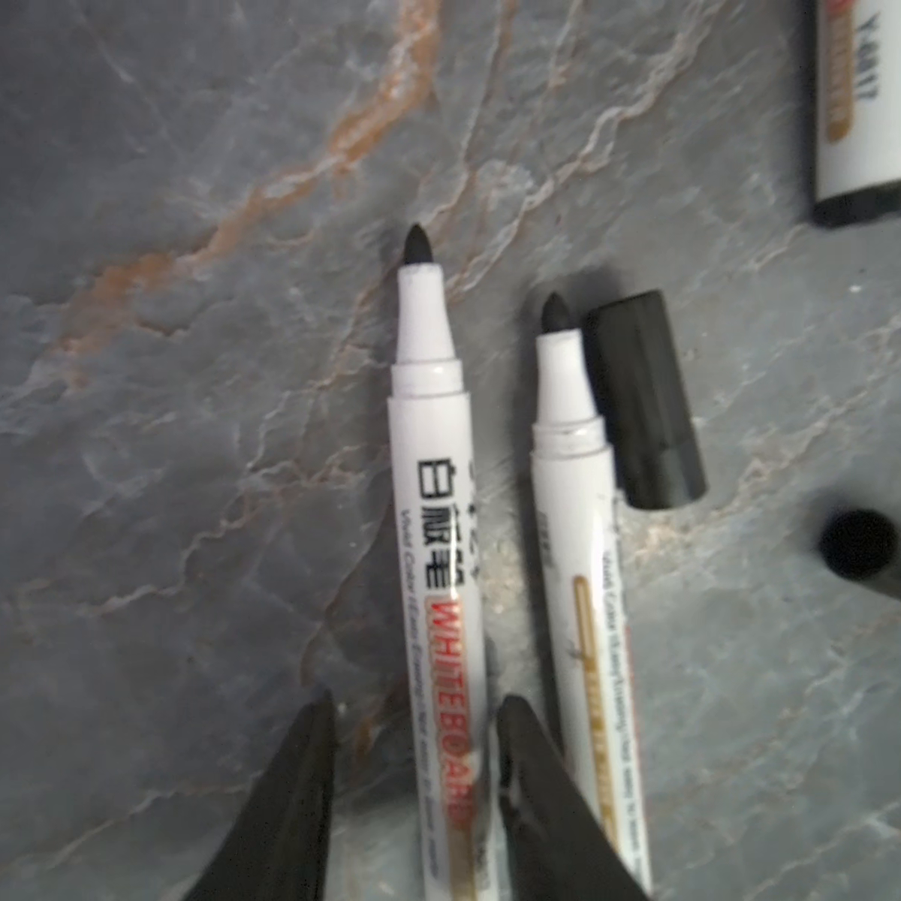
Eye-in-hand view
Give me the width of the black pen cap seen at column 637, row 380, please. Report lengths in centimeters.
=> 1.4 centimeters
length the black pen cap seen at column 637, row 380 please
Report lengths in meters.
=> 0.034 meters
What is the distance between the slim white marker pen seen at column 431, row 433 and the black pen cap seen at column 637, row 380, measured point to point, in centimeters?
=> 3.7 centimeters
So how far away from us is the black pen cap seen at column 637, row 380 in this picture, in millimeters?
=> 87 millimeters
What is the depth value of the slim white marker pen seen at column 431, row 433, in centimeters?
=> 8.1 centimeters
